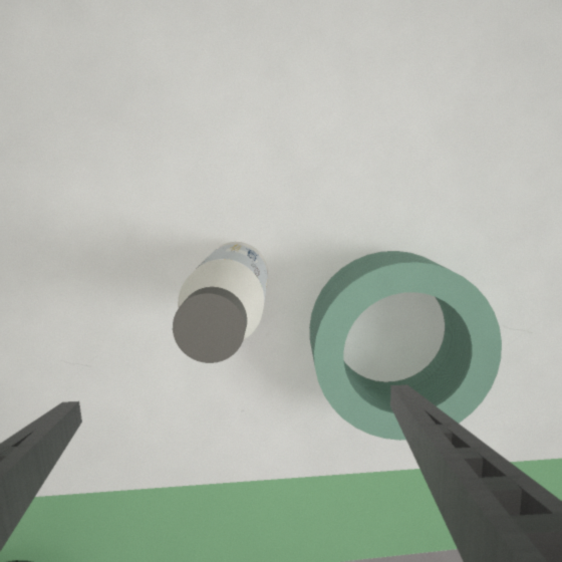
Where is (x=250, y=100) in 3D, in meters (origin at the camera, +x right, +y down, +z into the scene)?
(-0.019, -0.113, 0.295)

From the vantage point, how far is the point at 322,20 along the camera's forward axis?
0.286 m

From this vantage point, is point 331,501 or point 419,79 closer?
point 419,79

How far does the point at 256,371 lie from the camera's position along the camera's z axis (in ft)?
1.087

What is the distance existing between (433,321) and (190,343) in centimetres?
19.2

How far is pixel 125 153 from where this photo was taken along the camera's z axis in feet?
0.989

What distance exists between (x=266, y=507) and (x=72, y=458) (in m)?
0.147

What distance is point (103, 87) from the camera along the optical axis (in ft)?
0.963

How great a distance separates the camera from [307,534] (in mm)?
358

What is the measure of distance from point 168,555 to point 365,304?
0.256 m

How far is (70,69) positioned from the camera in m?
0.291

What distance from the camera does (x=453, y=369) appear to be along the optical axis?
29.8 centimetres

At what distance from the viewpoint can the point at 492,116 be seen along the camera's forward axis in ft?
0.975

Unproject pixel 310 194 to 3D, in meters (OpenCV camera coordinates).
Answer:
(0.019, -0.057, 0.307)

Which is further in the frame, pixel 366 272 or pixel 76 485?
pixel 76 485

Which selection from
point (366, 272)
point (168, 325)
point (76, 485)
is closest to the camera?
point (366, 272)

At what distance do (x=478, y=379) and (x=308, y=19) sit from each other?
240 mm

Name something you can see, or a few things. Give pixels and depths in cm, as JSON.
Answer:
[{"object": "bottle", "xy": [221, 303], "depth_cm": 19.2}]
